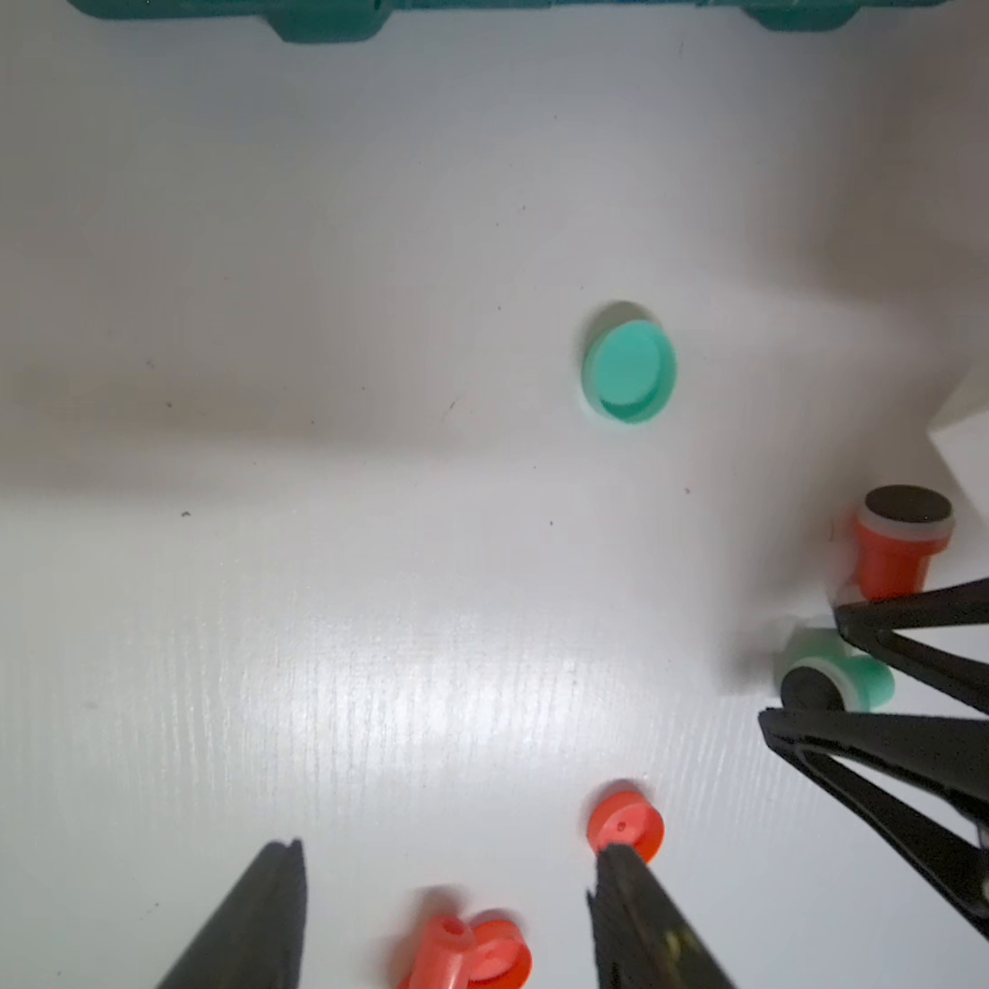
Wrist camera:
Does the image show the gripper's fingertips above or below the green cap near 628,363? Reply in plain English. In the image, the gripper's fingertips are below the green cap near 628,363.
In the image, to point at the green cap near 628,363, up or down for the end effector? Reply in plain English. To be aimed dead at the green cap near 628,363, I should move in my camera view up.
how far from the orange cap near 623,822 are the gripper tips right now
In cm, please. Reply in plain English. The orange cap near 623,822 sits 13.9 cm from the gripper's fingertips.
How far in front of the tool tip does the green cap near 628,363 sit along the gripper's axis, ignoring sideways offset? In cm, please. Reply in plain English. Counting only the direction the gripper points, the green cap near 628,363 is ahead of the jaw tips by 11.2 cm.
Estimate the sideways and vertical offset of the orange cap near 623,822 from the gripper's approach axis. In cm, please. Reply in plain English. The alignment correction needed for the orange cap near 623,822 in the gripper frame is 6.1 cm to the right and 9.2 cm down.
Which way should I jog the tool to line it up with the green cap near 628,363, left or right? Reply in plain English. The side of the gripper that the green cap near 628,363 is on is the right.
